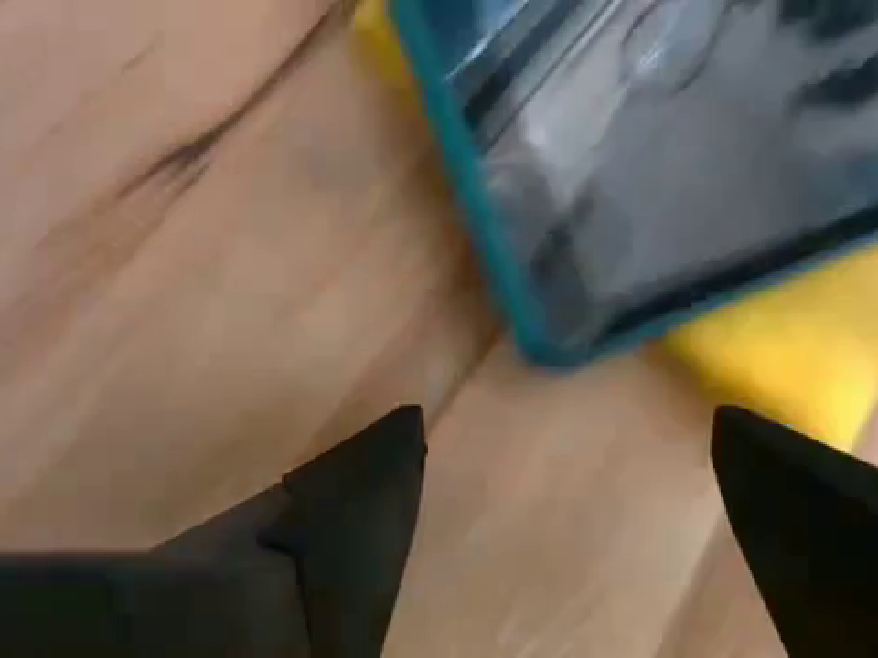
**With a tolerance of 3 centimeters, is the gripper pointed at the cloth located at (805,333)?**
no

**With 5.7 centimeters more along my pointing direction, would I still be short of the cloth located at (805,333)?**
no

